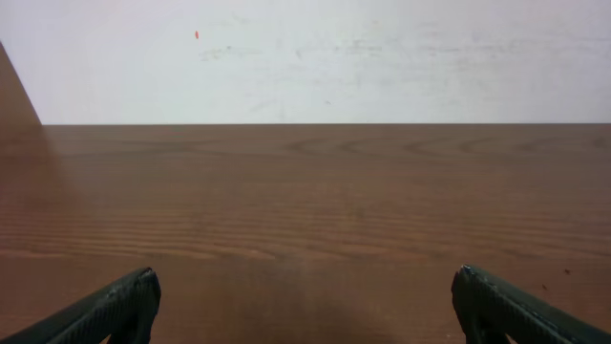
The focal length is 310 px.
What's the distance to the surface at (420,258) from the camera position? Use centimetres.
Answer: 31.5 cm from the camera.
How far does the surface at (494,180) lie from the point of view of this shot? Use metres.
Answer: It's 0.434 m away.
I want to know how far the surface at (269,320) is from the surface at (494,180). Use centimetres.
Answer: I get 36.1 cm.
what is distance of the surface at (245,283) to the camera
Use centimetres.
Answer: The surface at (245,283) sits about 29.1 cm away.
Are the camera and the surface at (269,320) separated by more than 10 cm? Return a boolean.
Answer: True
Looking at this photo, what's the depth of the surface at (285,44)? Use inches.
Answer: 20.7 in or so.
